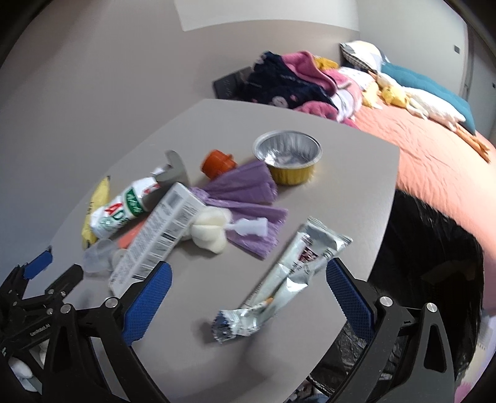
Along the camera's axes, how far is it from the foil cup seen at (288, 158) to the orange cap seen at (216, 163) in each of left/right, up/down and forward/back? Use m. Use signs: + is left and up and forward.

(0.093, -0.016, -0.035)

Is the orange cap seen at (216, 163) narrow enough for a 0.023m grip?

no

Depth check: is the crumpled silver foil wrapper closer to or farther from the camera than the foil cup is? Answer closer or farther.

closer

